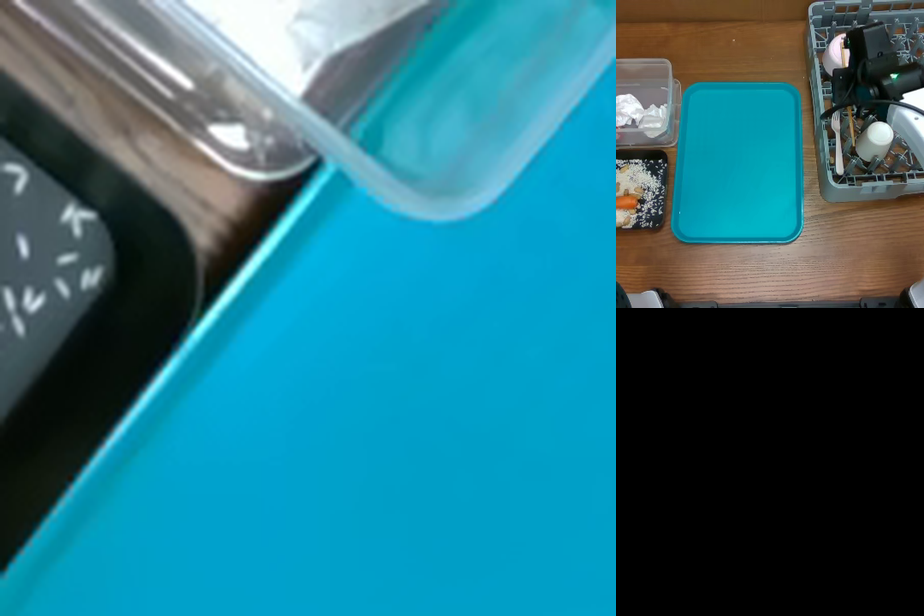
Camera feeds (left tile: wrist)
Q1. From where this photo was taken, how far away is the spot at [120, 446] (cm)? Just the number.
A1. 37.0

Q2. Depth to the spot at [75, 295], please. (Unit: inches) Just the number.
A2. 14.3

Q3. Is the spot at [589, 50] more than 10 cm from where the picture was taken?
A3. Yes

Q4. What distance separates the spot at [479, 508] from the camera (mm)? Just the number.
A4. 431

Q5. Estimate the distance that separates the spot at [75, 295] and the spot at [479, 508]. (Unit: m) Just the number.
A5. 0.149

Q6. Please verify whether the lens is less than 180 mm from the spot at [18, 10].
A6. No

